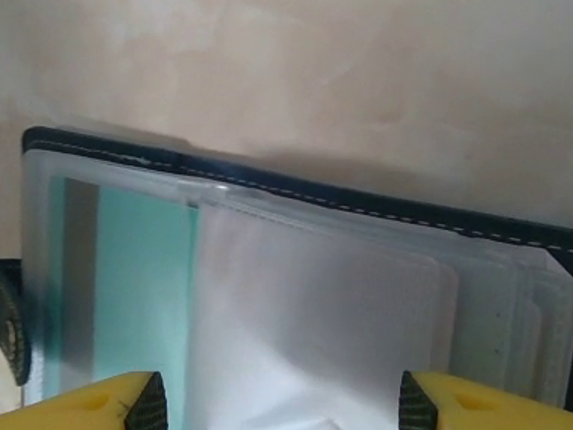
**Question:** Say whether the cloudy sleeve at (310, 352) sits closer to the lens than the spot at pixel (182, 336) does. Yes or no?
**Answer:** Yes.

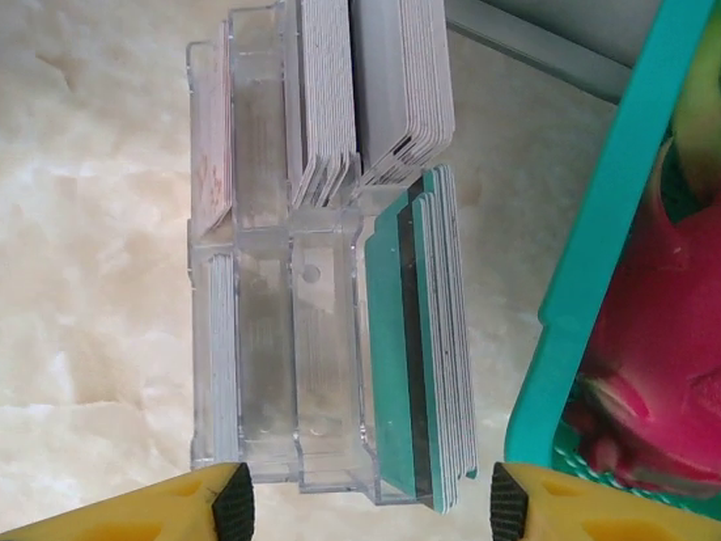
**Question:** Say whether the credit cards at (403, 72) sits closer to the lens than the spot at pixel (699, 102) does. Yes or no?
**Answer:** Yes.

